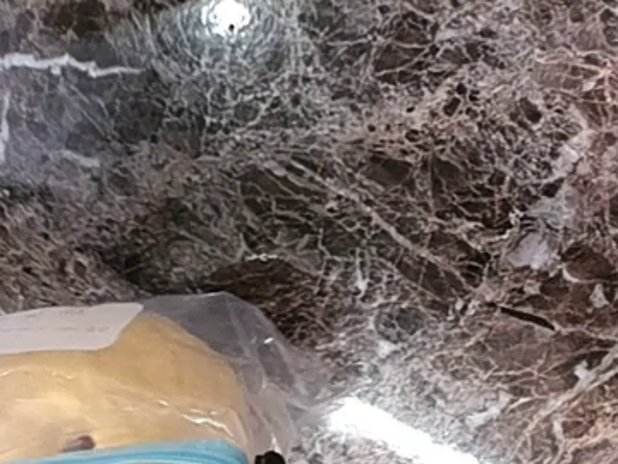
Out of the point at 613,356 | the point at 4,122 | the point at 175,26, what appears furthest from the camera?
the point at 4,122

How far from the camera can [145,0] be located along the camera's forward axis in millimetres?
183

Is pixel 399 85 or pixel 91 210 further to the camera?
pixel 91 210

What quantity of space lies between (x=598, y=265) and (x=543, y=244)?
0.70 inches

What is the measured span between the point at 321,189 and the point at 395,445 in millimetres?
83

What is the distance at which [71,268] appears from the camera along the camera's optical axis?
0.662ft

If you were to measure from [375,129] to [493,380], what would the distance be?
0.082 m

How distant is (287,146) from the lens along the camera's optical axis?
17.6cm

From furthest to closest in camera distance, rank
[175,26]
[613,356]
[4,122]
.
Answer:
[4,122] → [175,26] → [613,356]

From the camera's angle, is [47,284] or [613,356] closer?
[613,356]

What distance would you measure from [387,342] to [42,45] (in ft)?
0.529

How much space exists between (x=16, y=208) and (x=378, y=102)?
14.1 centimetres

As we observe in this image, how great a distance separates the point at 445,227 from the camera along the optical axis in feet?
0.546

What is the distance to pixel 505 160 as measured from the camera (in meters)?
0.160

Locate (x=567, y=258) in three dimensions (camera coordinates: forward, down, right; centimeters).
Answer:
(15.8, 0.9, 7.4)

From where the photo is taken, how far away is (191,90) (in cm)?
18.2

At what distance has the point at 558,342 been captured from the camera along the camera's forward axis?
161 mm

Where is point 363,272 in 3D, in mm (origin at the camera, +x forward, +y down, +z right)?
(174, 12, 16)

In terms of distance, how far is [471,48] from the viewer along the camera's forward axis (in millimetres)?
158

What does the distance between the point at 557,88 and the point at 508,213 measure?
0.038 m

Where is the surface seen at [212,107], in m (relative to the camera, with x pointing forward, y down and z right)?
(0.181, -0.039, -0.030)

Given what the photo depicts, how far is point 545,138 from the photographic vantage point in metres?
0.156
